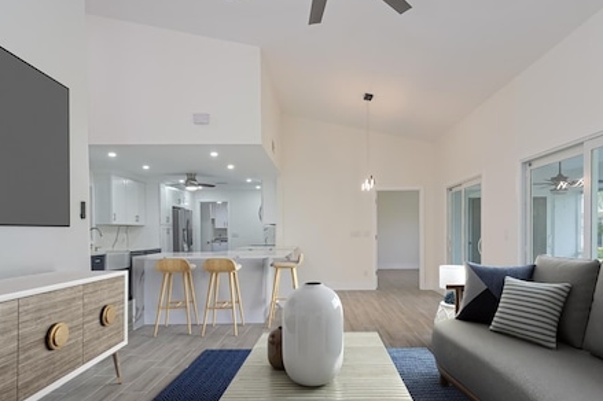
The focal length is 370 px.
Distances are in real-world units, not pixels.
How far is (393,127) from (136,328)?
5.31 metres

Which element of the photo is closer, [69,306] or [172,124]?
[69,306]

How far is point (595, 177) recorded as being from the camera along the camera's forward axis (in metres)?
3.06

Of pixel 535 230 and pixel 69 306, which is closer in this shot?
pixel 69 306

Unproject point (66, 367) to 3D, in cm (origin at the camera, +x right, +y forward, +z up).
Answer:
(-131, 212, -95)

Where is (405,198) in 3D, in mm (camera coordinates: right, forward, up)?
(3316, 11489, 31)

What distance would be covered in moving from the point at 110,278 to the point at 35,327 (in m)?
0.74

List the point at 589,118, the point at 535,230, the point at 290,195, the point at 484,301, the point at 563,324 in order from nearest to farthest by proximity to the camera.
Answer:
the point at 563,324, the point at 484,301, the point at 589,118, the point at 535,230, the point at 290,195

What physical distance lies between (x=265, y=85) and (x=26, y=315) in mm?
3956

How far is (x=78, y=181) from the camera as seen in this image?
307cm

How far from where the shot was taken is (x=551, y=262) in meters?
2.46

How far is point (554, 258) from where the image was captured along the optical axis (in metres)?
2.51

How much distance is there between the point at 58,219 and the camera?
9.02 ft

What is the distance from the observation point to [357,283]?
23.8ft

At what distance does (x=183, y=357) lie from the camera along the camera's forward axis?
3401 millimetres

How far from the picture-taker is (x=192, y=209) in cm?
934

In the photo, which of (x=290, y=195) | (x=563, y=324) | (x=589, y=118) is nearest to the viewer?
(x=563, y=324)

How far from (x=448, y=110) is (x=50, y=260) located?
5.25 m

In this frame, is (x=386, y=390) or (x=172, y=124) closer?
(x=386, y=390)

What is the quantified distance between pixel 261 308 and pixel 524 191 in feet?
11.4

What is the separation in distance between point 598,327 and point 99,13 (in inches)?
217

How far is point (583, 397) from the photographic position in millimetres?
1374

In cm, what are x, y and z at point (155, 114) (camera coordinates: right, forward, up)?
(-168, 461, 98)
